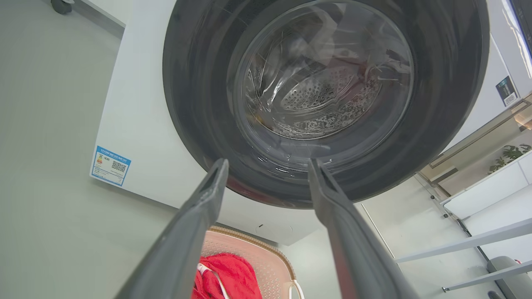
What would you say the width of the blue label at (109,165) is? No need to be exact.

Approx. 87 mm

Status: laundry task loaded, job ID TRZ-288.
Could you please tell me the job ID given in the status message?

TRZ-288

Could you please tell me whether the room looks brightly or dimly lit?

Brightly lit

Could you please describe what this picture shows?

A gripper's two fingers are in front of a white washing machine with a round, dark-rimmed door, with a basket holding red fabric below.

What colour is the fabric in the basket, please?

The fabric in the basket is red.

